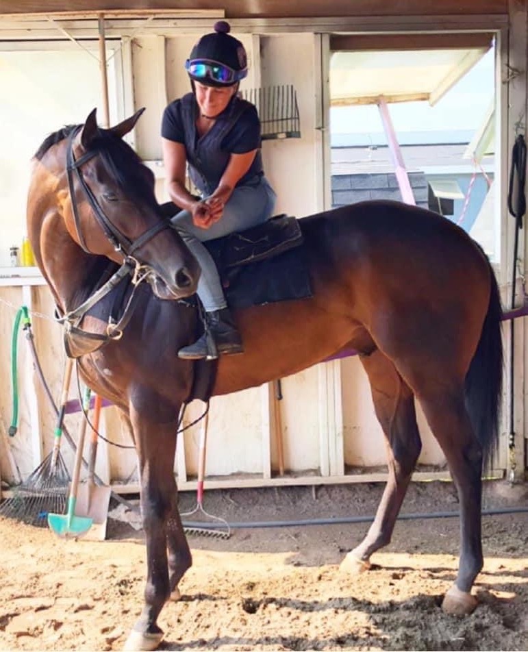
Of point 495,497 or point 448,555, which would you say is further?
point 495,497

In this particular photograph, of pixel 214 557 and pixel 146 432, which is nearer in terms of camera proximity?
pixel 146 432

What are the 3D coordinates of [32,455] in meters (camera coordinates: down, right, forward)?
(0.77, -1.37, 4.16)

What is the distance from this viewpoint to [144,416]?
106 inches

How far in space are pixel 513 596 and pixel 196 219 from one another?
6.76ft

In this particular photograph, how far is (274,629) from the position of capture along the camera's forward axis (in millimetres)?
2742

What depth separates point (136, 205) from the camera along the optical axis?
2.36 meters

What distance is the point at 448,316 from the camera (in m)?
2.91

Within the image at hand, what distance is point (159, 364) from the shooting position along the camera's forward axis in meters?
2.69

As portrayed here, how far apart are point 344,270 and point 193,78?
963 millimetres

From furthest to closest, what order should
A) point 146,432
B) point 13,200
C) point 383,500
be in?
point 13,200, point 383,500, point 146,432

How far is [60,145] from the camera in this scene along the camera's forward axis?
250 centimetres

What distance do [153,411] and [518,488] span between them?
97.6 inches

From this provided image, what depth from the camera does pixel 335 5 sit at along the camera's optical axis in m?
3.82

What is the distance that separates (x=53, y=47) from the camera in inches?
152

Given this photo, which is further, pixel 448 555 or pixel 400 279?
pixel 448 555

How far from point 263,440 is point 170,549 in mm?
1212

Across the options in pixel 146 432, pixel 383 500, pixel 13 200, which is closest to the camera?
pixel 146 432

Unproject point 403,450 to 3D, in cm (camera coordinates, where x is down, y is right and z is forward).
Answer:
(60, 67, 338)

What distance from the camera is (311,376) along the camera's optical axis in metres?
4.15

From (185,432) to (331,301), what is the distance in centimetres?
160

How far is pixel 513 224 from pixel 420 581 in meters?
2.07

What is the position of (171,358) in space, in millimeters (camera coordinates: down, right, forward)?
(125, -356, 2705)
